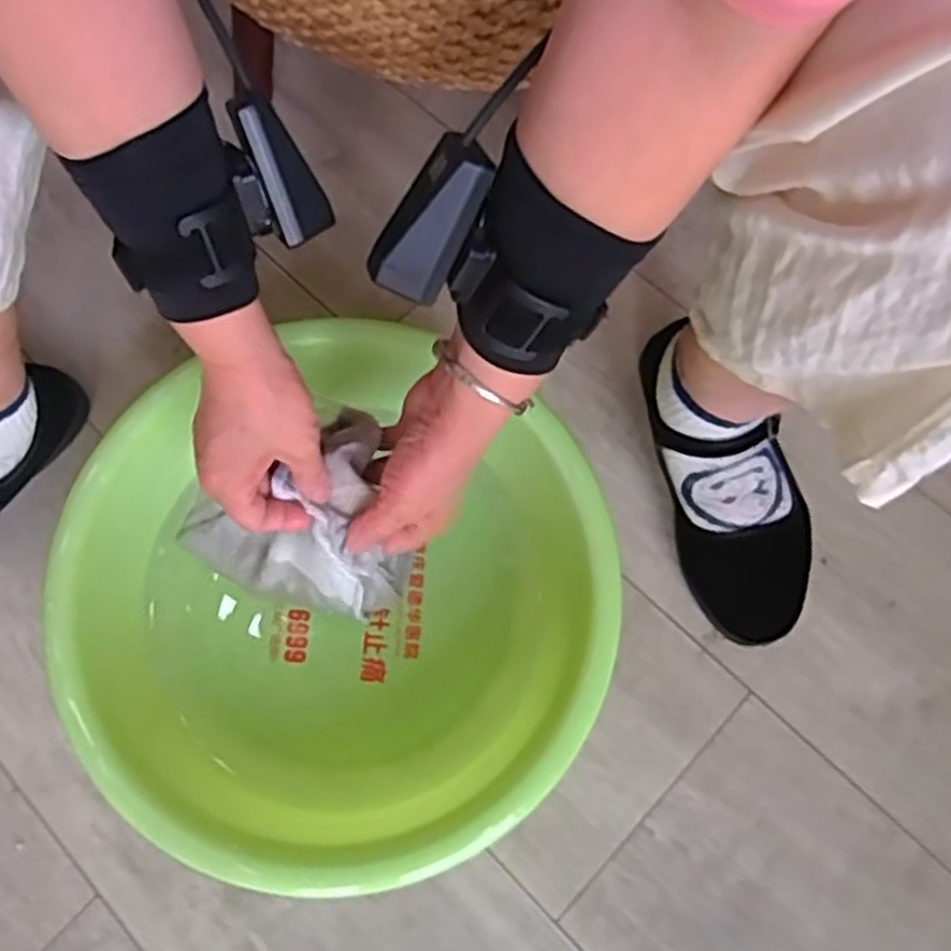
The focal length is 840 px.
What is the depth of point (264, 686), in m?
0.496
